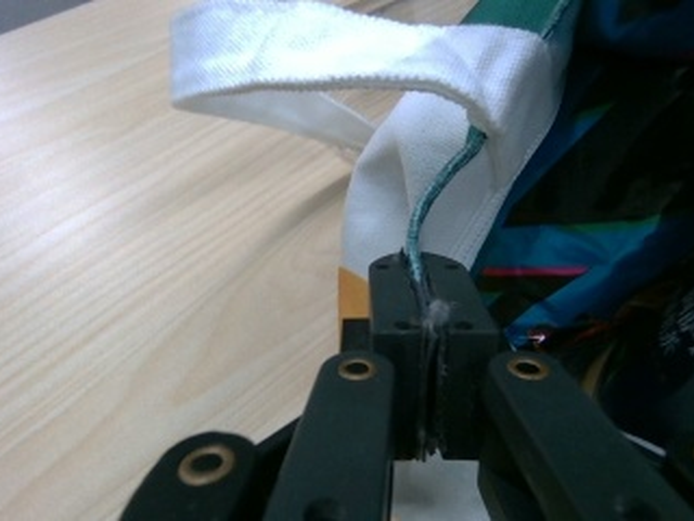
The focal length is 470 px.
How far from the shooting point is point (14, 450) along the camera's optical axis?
0.181m

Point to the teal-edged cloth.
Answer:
(426, 218)

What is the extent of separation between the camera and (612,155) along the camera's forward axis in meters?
0.107

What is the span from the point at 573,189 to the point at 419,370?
68mm

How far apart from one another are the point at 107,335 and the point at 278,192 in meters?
0.105

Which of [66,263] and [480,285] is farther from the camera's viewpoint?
[66,263]

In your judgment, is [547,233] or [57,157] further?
[57,157]

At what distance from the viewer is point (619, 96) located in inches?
4.07

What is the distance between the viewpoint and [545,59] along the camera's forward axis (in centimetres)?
8.4

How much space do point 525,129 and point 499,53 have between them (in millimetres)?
34

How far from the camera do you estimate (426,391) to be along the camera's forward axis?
8.3 centimetres

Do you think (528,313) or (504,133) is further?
(528,313)

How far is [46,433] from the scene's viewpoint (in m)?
0.183

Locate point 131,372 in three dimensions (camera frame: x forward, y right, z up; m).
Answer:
(0.196, -0.087, -0.045)

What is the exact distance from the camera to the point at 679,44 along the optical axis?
0.090 m

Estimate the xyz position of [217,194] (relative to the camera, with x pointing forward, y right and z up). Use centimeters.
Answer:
(25.4, -6.8, 3.5)

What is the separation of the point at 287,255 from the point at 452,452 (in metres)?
0.156

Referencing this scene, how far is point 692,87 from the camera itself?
0.092 m
